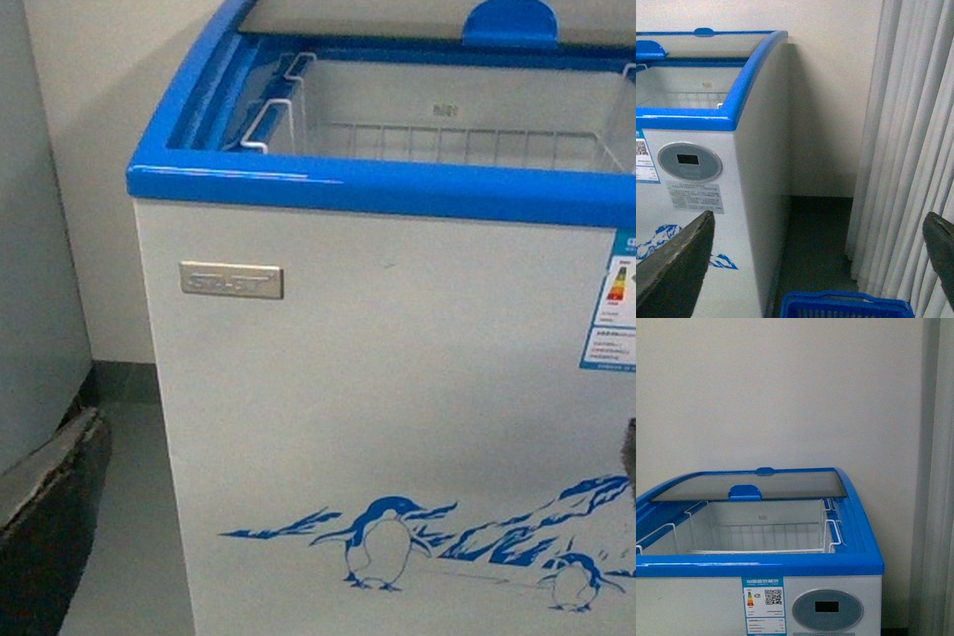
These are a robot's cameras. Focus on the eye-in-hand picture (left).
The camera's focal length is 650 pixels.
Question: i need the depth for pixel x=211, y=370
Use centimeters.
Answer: Close to 48.3 cm.

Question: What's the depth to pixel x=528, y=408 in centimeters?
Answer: I'd estimate 46.6 cm.

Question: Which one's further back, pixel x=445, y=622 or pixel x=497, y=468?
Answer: Pixel x=445, y=622 sits farther back.

